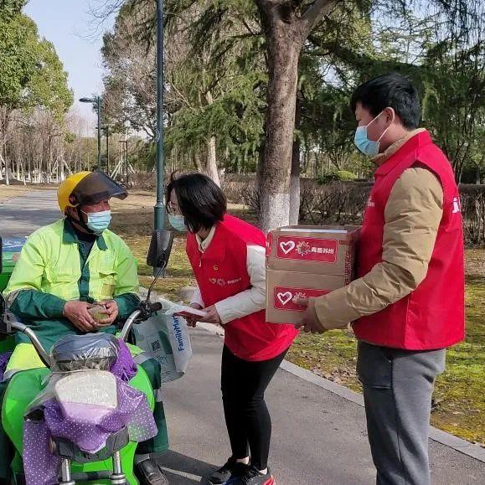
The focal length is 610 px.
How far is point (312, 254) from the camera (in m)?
2.363
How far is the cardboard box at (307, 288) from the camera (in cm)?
242.4
